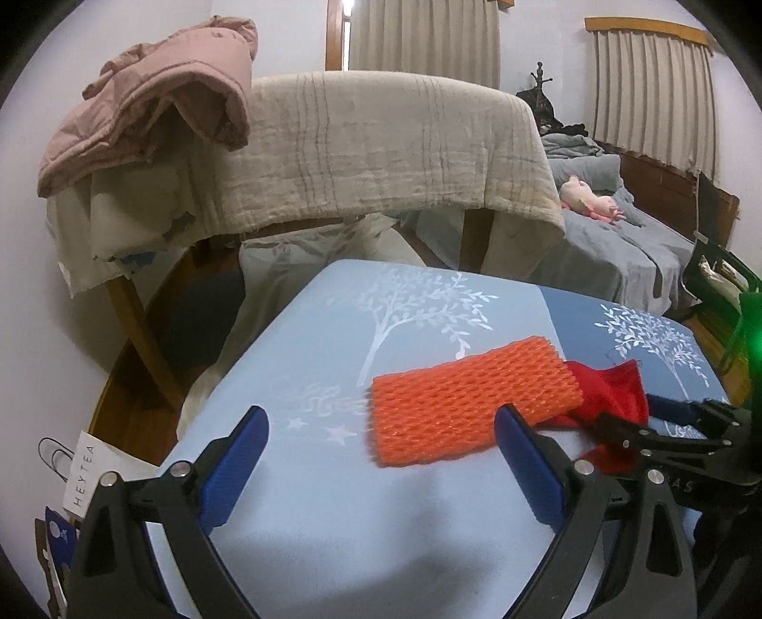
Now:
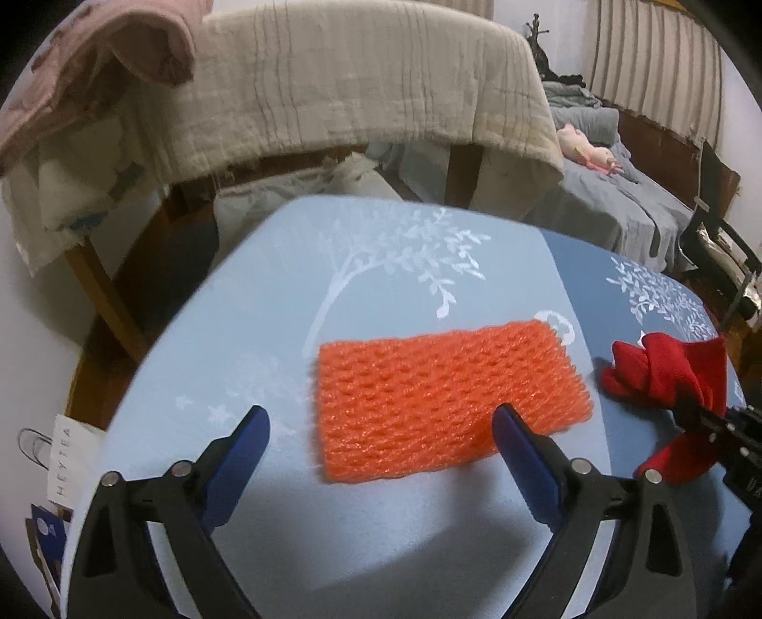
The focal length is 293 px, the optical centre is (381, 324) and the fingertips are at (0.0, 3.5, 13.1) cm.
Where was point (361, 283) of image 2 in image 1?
[399, 334]
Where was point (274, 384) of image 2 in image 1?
[338, 402]
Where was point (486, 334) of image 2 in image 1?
[491, 354]
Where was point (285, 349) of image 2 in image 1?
[344, 378]
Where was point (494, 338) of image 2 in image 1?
[498, 356]
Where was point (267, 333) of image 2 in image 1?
[329, 368]
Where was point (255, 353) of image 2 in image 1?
[320, 381]
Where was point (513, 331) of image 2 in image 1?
[513, 348]
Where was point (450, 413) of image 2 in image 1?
[465, 411]
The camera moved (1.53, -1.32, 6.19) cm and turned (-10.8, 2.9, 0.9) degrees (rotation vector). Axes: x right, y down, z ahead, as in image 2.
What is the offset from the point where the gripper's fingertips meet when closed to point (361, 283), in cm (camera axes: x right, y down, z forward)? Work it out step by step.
Same point in image 1: (399, 334)
Lens distortion: small
With the camera's turn undone = (399, 334) rotated by (10.8, -2.9, -0.9) degrees = (384, 278)
Shift in x = 384 − 361 = 23 px
Pixels from centre = 384 − 381 = 3 px
Depth = (focal length × move right − pixels from centre × move ahead) ÷ shift = (293 × 1.53 − 3 × 6.19) ÷ 23 = (448.29 − 18.57) ÷ 23 = 429.72 ÷ 23 = 18.7 cm
Right of the camera = (x − centre x) × depth ÷ focal length = (361 − 381) × 18.7 ÷ 293 = -1.3 cm
Down from the camera = (y − centre y) × depth ÷ focal length = (283 − 324) × 18.7 ÷ 293 = -2.6 cm
Offset = (right, down, depth) − fingertips = (-1.3, -2.6, 18.7) − (0.0, 3.5, 13.1) = (-1.3, -6.1, 5.6) cm
Would closing now pinch that exact spot? no
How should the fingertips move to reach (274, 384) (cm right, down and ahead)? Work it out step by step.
Same point in image 1: (338, 402)
Lens distortion: too large to triangulate
Depth ≈ 14.1 cm
Right of the camera ≈ -5.5 cm
Down from the camera ≈ 3.1 cm
Offset = (right, down, depth) − fingertips = (-5.5, 3.1, 14.1) − (0.0, 3.5, 13.1) = (-5.5, -0.4, 1.0) cm
Would closing now pinch that exact spot? no
